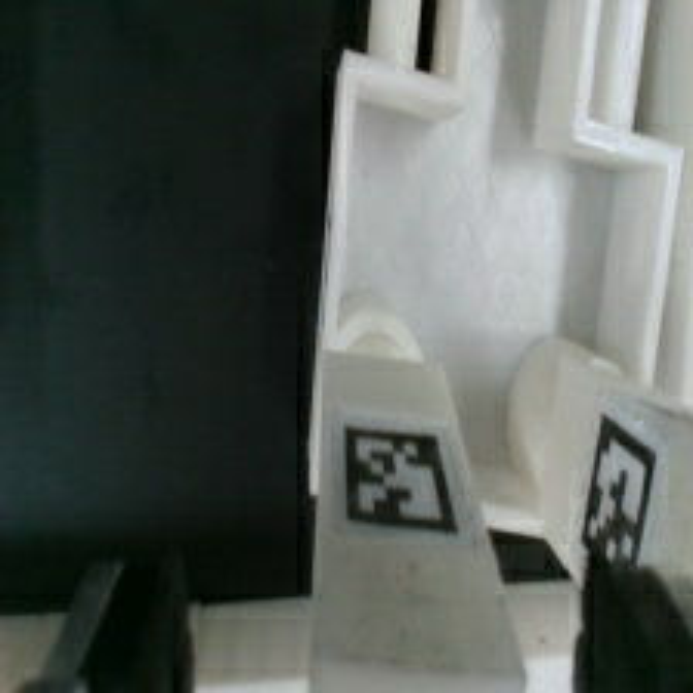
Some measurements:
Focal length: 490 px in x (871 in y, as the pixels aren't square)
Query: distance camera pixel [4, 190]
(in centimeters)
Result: 15.2
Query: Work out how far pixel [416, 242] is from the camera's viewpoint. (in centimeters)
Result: 16.6
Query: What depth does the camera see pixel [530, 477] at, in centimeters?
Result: 15.5
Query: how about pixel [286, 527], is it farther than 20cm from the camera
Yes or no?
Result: No.
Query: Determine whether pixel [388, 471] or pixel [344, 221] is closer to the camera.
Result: pixel [388, 471]
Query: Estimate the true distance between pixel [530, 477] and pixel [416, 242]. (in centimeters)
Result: 5.6
